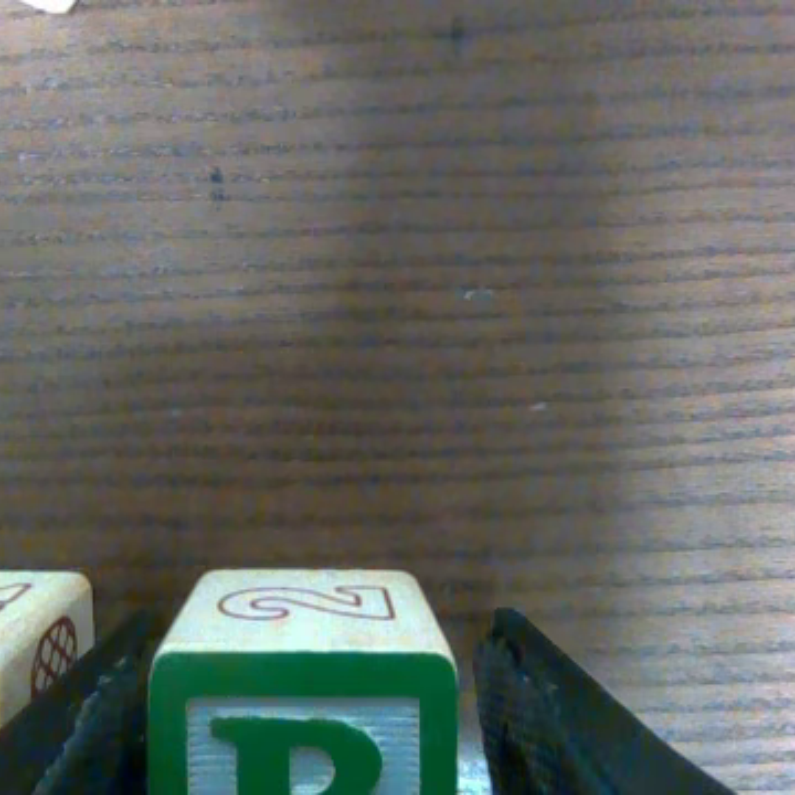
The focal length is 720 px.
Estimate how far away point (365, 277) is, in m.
0.097
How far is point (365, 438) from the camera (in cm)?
9.8
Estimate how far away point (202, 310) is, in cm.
9.7
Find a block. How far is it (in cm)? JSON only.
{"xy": [301, 694], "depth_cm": 6.9}
